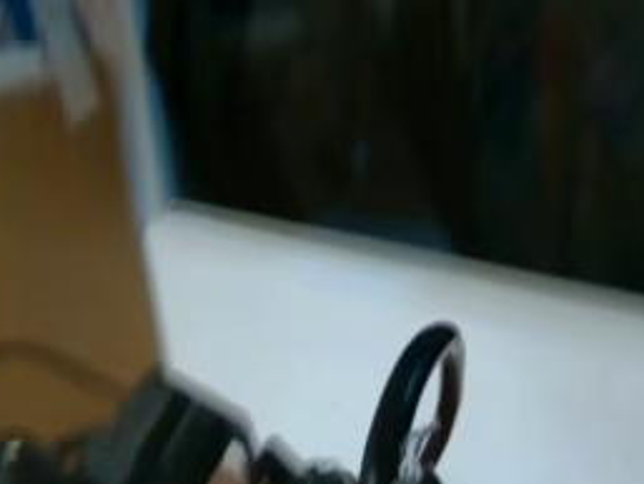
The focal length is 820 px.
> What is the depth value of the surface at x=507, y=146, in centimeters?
92.9 centimeters.
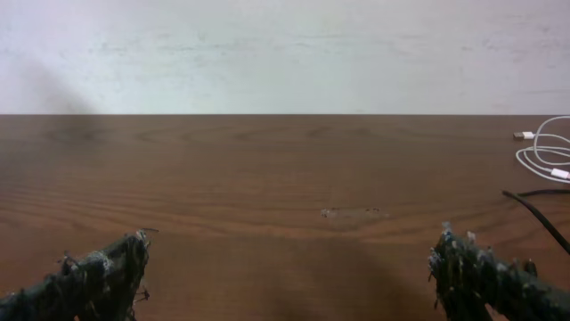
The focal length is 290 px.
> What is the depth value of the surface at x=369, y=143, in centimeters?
50.1 centimeters.
